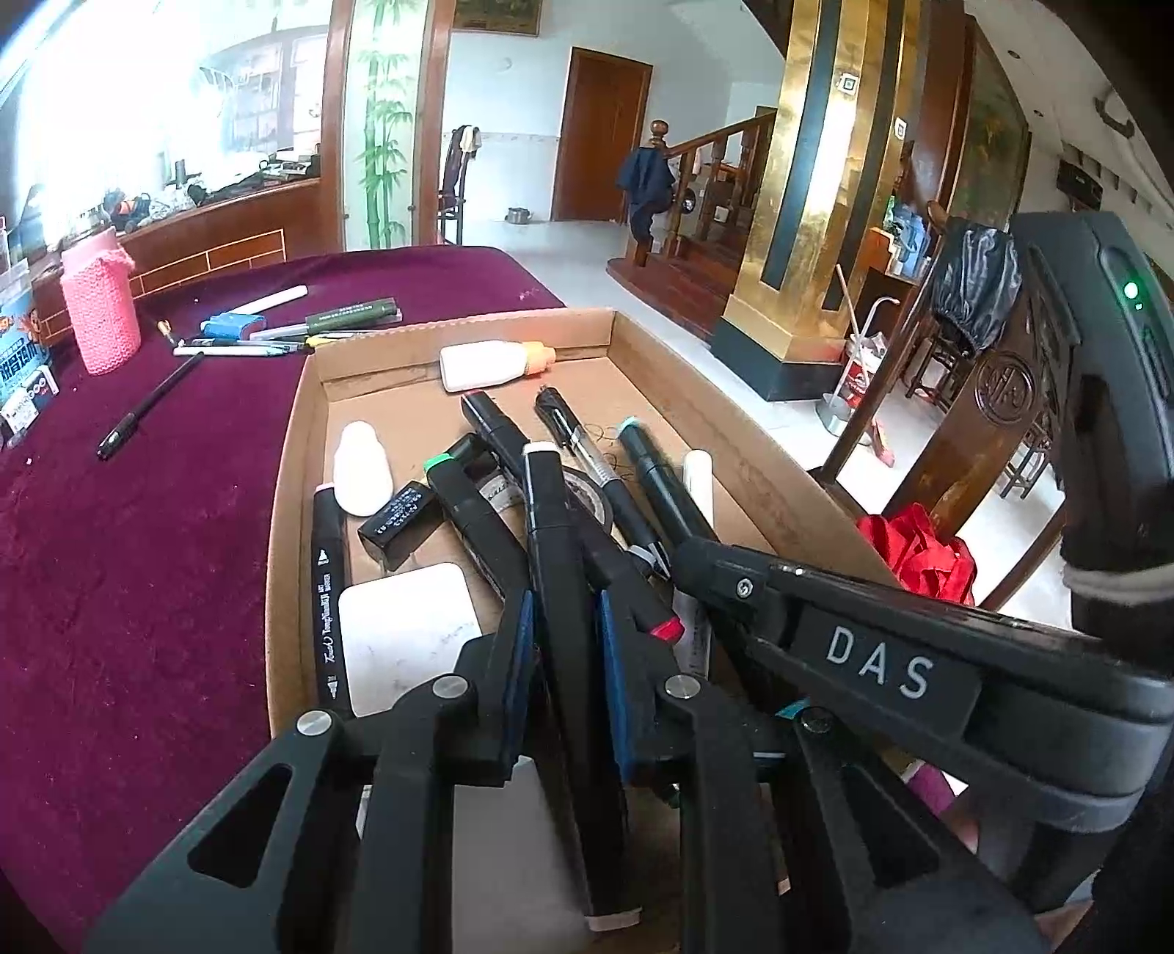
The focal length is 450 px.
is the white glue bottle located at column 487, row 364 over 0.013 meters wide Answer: Yes.
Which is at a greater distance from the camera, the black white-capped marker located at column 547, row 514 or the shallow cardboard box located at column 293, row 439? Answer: The shallow cardboard box.
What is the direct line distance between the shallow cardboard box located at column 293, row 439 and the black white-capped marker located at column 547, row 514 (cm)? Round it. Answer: 13 centimeters.
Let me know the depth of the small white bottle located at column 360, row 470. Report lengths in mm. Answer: 177 millimeters.
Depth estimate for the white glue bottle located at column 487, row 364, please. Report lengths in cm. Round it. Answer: 26 centimeters.
